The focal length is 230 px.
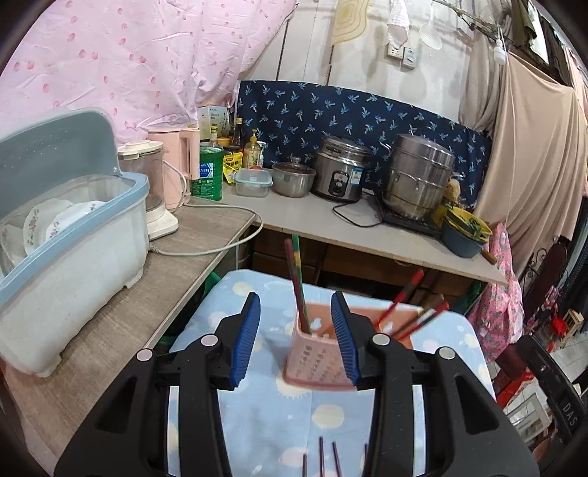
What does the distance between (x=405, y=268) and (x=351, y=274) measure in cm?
21.3

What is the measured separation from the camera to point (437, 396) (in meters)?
0.048

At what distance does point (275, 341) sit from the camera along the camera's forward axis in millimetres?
383

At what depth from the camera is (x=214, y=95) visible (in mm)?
890

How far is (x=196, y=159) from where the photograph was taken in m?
0.573

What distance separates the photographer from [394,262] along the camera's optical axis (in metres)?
0.784

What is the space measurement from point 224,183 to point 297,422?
2.996 feet

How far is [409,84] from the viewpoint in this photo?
921mm

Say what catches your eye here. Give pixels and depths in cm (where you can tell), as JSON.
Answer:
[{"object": "blue dotted cloth", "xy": [257, 415], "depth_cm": 25.5}, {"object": "pink slotted utensil basket", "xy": [318, 352], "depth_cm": 25.7}, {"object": "grey-blue dish rack", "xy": [70, 235]}, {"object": "pink kettle", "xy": [180, 169]}]

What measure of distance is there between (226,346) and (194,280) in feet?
1.193

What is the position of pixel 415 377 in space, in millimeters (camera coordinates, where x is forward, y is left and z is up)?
(61, -43, -50)

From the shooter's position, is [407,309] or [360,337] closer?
[360,337]

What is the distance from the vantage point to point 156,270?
0.394 meters

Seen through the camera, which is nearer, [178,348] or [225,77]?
[178,348]

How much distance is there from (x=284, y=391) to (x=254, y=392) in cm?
4.7

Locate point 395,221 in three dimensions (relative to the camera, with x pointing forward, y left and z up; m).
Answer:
(0.836, -0.402, 0.067)

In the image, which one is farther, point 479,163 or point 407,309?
point 479,163

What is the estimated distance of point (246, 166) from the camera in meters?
1.027
